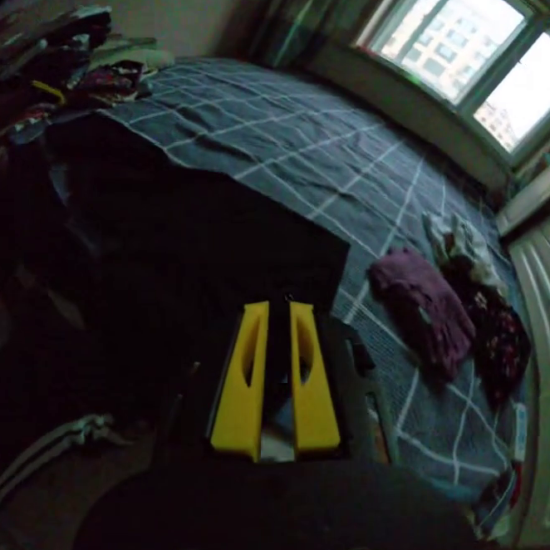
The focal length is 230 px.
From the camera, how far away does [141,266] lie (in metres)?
0.397

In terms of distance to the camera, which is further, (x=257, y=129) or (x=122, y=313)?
(x=257, y=129)

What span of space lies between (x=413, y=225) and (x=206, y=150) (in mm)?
801

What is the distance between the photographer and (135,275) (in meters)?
0.384

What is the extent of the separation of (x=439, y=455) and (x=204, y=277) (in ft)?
2.182

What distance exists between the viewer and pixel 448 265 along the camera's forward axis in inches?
29.22

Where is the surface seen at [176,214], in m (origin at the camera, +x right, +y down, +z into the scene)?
(-0.212, -0.133, 0.479)

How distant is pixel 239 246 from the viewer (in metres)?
0.485

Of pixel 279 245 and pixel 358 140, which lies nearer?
pixel 279 245

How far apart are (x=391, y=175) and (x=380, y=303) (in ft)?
2.729

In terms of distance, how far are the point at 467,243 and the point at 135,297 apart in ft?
3.409

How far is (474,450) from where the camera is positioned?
372 millimetres

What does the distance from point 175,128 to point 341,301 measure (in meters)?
0.766

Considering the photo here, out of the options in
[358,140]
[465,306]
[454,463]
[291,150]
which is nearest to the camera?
[454,463]

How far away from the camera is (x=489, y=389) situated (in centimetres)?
49.8

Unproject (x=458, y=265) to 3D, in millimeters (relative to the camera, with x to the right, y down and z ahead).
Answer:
(678, -56, 711)

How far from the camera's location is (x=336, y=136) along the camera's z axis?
1083mm

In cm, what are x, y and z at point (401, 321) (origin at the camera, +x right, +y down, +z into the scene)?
(32.7, 11.2, 54.0)

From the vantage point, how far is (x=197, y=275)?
422 mm

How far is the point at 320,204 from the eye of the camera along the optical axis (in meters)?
0.697

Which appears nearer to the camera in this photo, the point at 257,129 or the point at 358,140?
the point at 257,129

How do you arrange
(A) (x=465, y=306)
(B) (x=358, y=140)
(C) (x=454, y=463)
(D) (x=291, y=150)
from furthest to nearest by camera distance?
(B) (x=358, y=140), (D) (x=291, y=150), (A) (x=465, y=306), (C) (x=454, y=463)

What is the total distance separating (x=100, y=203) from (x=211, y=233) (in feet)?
0.916
